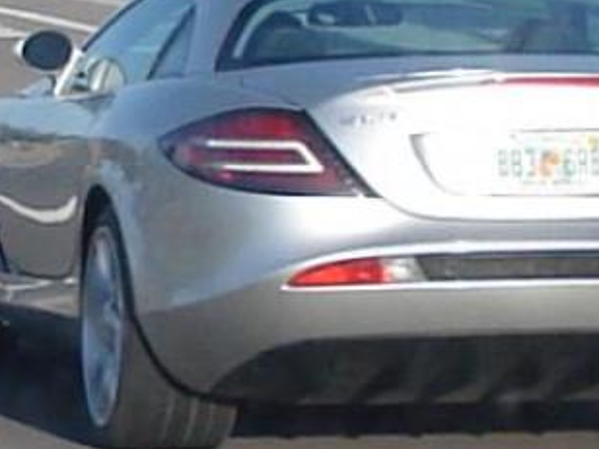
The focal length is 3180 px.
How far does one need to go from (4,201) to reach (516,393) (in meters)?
2.36

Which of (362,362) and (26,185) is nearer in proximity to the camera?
(362,362)

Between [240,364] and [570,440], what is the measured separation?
132cm

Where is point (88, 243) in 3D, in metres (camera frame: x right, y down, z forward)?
(-0.65, 0.06, 9.87)

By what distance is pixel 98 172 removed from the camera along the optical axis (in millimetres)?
9694

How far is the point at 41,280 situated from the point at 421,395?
1.81 meters

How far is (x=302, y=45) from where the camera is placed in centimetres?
960

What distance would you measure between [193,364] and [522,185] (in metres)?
1.06

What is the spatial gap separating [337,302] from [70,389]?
89.3 inches

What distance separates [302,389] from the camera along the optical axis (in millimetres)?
9050

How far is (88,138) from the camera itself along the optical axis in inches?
389

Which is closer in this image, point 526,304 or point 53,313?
point 526,304

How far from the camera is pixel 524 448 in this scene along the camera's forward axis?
31.6ft

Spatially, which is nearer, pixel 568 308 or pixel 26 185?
pixel 568 308

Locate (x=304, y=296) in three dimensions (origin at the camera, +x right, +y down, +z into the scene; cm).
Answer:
(1, 20, 879)

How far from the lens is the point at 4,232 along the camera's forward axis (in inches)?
423

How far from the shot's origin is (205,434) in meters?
9.44

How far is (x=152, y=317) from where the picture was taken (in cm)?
914

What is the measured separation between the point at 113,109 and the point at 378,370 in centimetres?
139

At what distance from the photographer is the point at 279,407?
10.3 meters

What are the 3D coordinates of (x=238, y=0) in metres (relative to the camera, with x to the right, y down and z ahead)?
(-0.19, -0.70, 9.87)
